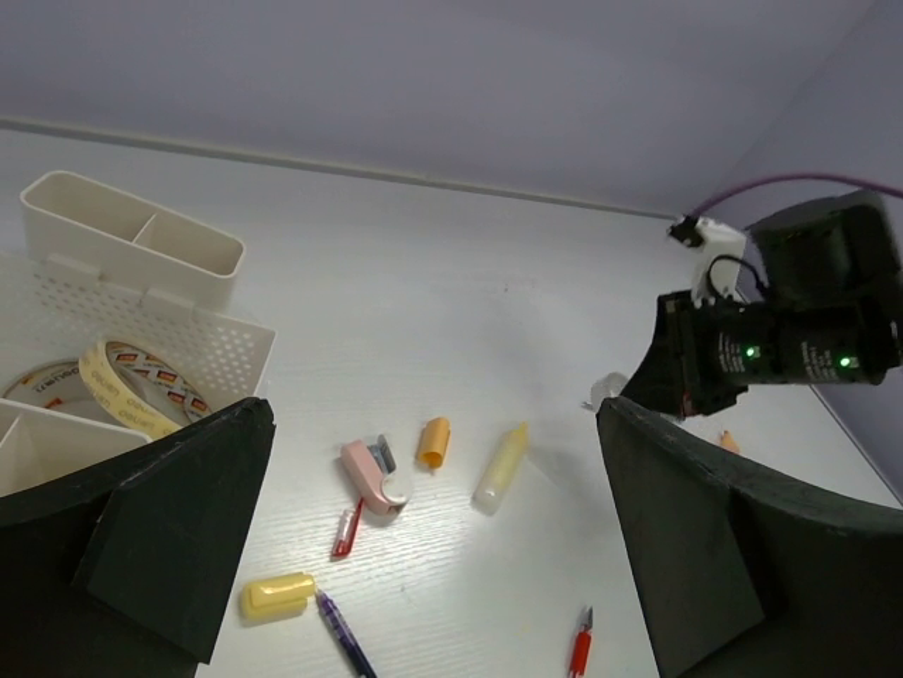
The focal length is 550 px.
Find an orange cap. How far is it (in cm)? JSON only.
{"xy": [433, 438], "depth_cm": 47.7}
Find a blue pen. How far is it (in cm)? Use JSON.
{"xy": [330, 613], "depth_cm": 37.1}
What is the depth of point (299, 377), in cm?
48.5
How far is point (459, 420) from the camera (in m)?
0.520
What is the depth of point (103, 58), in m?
0.565
